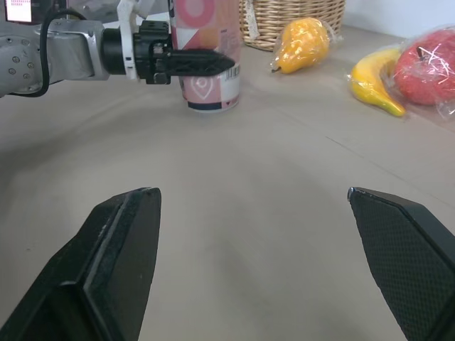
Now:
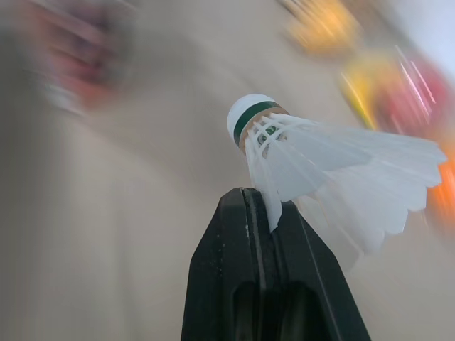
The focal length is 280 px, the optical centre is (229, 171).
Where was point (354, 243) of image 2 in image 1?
moved
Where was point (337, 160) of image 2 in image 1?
moved
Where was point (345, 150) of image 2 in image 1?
moved
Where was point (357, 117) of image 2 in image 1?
[376, 109]
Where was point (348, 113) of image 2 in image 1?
[365, 109]
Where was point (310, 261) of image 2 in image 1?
on the gripper
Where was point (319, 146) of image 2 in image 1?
moved
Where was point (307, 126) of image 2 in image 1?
moved
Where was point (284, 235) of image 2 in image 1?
on the gripper
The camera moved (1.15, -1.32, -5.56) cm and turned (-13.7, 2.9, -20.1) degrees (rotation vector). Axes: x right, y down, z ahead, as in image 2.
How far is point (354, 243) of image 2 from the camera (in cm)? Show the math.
Match in image 1: it moved, so can't triangulate
Depth by eye: about 9.5 cm
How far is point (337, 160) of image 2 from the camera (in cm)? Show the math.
Match in image 1: it moved, so can't triangulate
Depth by eye: about 8.4 cm
